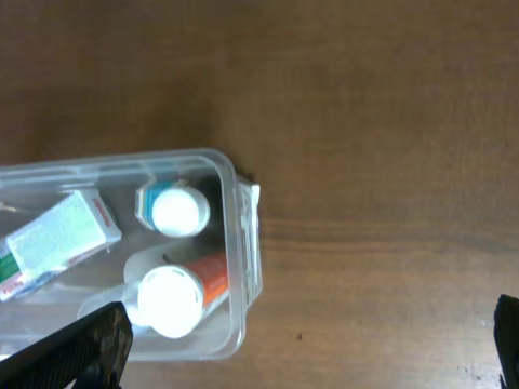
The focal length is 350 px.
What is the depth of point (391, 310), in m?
0.298
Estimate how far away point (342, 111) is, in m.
0.309
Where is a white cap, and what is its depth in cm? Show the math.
Pixel: (180, 211)
Edge pixels: (151, 215), (208, 208)
Apparent size = √((208 − 151)² + (215 − 208)²) = 57 px
Physical size ≈ 3.3 cm
Depth = focal length × physical size / apparent size = 350 × 3.3 / 57 = 20.3 cm
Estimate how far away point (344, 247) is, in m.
0.305
